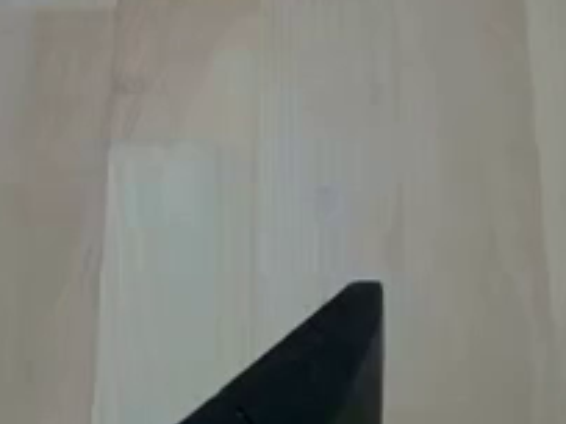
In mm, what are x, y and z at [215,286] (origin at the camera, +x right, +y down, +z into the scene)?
(-20, 23, 286)

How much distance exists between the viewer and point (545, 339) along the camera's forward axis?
10.93 inches

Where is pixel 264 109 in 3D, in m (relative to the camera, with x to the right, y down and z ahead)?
(-0.005, -0.034, 0.300)

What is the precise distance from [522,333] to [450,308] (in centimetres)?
2.4

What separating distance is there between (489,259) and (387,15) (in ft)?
0.300

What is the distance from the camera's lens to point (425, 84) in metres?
0.300

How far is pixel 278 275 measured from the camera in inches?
11.27

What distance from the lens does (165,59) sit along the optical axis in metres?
0.305

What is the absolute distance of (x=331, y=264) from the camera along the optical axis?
286 millimetres

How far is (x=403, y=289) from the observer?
283 millimetres

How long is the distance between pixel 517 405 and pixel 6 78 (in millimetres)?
195

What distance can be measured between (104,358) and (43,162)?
2.61 inches

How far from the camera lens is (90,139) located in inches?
11.78

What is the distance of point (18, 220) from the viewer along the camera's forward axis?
0.963 feet

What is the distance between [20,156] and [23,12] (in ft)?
0.167

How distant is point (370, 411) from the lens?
9.1 cm

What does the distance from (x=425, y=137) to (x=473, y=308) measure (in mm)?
59

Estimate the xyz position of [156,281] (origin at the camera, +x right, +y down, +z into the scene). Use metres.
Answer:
(-0.038, 0.021, 0.287)
